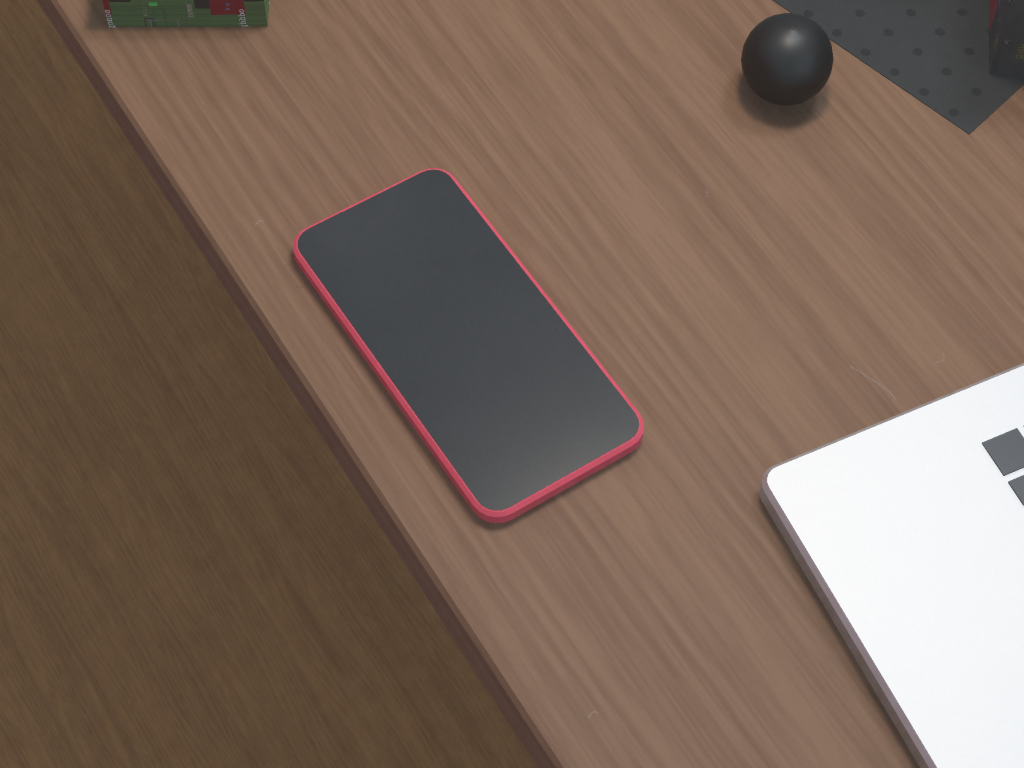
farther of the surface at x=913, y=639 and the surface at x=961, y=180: The surface at x=961, y=180.
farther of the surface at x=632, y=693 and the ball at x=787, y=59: The ball at x=787, y=59.
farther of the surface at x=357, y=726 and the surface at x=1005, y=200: The surface at x=357, y=726.
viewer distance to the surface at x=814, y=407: 0.798 m.
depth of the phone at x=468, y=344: 0.803 m.
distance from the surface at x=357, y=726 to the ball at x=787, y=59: 0.850 m.
